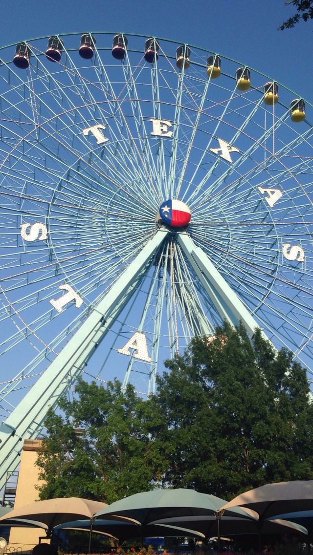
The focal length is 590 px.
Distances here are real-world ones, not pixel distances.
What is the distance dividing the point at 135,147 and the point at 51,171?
13.4ft

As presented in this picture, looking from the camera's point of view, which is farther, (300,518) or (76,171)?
(76,171)

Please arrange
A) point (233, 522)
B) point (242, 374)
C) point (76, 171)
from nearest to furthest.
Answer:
point (233, 522) < point (242, 374) < point (76, 171)

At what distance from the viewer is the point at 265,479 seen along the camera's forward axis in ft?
54.9

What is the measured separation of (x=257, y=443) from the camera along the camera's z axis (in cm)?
1703

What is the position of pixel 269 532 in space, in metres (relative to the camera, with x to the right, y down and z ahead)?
(3.14, 7.09, 16.27)

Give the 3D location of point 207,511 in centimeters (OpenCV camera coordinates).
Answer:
(114, 525, 1313)

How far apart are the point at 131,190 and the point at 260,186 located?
604 centimetres

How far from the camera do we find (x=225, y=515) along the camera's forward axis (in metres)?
14.0

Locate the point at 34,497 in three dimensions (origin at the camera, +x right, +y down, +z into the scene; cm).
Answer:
(-446, 808, 2150)

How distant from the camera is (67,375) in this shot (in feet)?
69.8

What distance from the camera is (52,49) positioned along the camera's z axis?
26.6 meters

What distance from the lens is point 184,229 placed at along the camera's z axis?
2597cm

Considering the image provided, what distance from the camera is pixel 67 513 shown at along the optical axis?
1395cm

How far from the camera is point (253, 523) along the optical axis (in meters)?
15.2

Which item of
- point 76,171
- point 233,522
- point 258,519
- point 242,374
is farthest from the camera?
point 76,171

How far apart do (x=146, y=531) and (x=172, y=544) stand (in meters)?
9.07

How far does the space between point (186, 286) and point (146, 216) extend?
11.7 feet

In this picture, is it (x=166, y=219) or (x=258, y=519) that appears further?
(x=166, y=219)

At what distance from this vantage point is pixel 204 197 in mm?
26984

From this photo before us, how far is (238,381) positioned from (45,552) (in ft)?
25.3

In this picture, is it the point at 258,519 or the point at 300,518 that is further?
the point at 300,518

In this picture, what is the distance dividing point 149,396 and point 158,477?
2990 mm
